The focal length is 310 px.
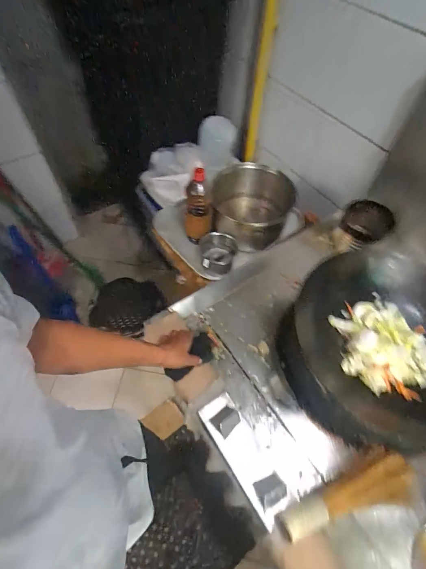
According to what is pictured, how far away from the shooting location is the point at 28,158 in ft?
4.889

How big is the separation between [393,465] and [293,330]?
0.354 meters

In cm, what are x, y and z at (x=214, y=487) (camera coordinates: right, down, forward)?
(0.7, 78.2, 118.6)

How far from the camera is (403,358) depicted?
69.1 centimetres

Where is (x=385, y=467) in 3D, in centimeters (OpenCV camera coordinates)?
(34.4, 36.4, 61.3)

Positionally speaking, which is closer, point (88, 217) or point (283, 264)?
point (283, 264)

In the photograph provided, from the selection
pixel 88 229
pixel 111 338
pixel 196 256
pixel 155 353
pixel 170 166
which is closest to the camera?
pixel 111 338

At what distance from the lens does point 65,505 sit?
0.287m

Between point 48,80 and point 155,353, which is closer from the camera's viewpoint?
point 155,353

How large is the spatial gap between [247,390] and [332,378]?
20.2 centimetres

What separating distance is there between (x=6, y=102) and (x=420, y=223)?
1.712 meters

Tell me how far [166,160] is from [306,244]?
692 millimetres

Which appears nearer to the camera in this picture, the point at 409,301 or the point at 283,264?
the point at 409,301

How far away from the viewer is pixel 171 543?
1098mm

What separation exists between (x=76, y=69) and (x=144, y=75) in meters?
0.374

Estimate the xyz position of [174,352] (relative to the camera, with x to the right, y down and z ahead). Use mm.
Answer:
(-80, 144, 650)

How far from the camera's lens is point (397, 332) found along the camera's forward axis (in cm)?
74.5

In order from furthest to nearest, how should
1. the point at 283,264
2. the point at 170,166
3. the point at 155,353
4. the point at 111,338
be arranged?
the point at 170,166, the point at 283,264, the point at 155,353, the point at 111,338

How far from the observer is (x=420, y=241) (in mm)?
1202

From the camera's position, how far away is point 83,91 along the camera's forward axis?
45.28 inches

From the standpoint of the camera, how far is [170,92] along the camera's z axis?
36.67 inches

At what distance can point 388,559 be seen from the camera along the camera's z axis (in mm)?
599

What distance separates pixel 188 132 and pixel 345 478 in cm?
117.3
